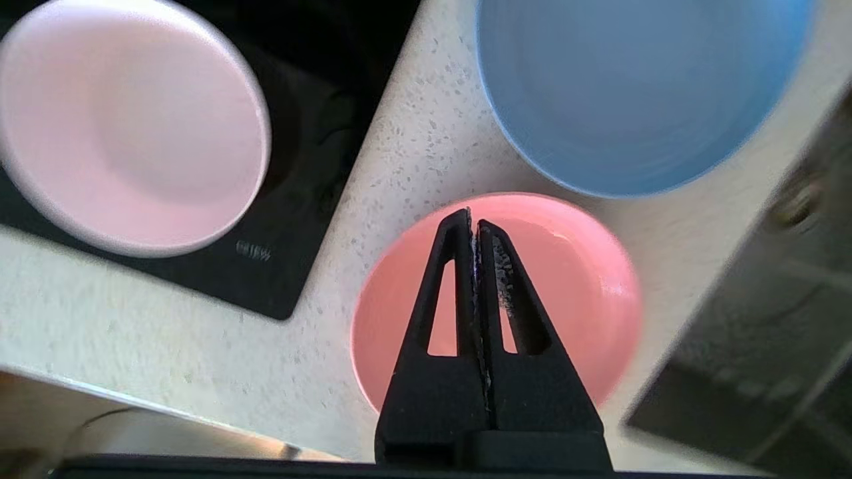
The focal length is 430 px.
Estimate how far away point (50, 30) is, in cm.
21.8
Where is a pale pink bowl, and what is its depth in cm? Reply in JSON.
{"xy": [134, 117], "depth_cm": 25.9}
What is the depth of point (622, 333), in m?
0.325
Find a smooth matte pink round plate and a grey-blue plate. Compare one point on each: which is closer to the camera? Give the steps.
Smooth matte pink round plate: pixel (572, 253), depth ≈ 31.6 cm
Grey-blue plate: pixel (634, 84), depth ≈ 28.5 cm
Compare the depths: 28.5 < 31.6
Closer: grey-blue plate
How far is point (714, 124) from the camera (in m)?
0.291
